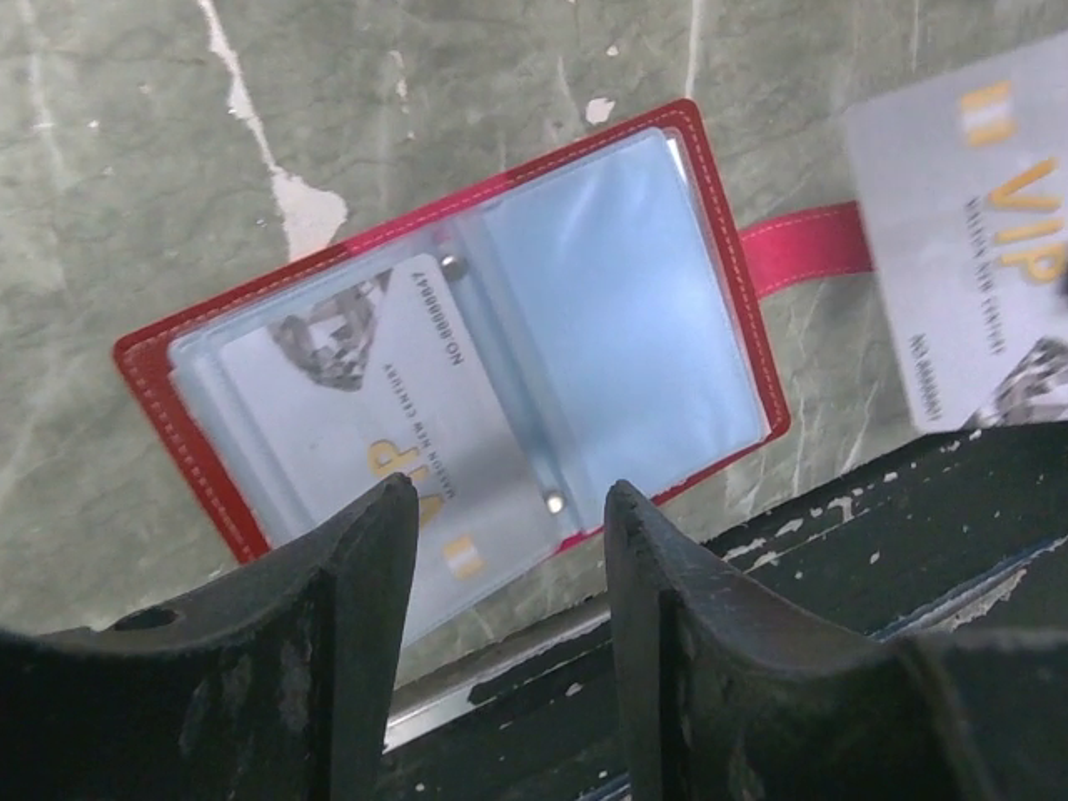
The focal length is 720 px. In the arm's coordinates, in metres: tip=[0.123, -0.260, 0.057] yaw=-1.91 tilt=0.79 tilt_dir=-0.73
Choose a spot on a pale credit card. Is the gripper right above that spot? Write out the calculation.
Pale credit card: pixel (1015, 154)
Going straight down, the gripper lands at: (461, 448)
Offset right in the picture ≈ 0.097 m
Offset up in the picture ≈ 0.069 m
Picture right, in the arm's axes = (cos(yaw), sin(yaw)) = (cos(-1.91), sin(-1.91)) = (-0.333, -0.943)
Picture up, in the arm's axes = (-sin(yaw), cos(yaw)) = (0.943, -0.333)
Move = offset right × picture right + offset up × picture up = 0.097 × (-0.333, -0.943) + 0.069 × (0.943, -0.333) = (0.033, -0.114) m
Goal = tip + move = (0.123, -0.260) + (0.033, -0.114) = (0.156, -0.374) m
Length of the move = √(0.033² + (-0.114)²) = 0.119 m
Lined up (within 0.02 m)? 0.119 ≥ 0.02, so no
